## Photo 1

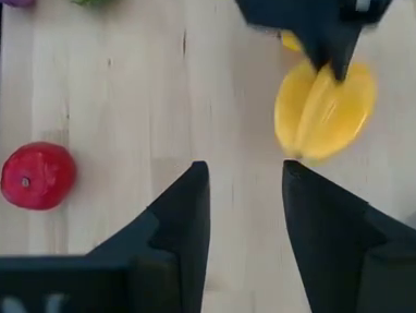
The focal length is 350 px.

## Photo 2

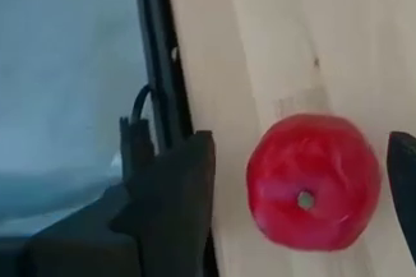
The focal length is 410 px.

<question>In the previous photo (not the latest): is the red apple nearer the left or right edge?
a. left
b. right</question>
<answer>a</answer>
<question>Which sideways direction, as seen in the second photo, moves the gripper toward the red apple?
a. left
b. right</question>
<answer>b</answer>
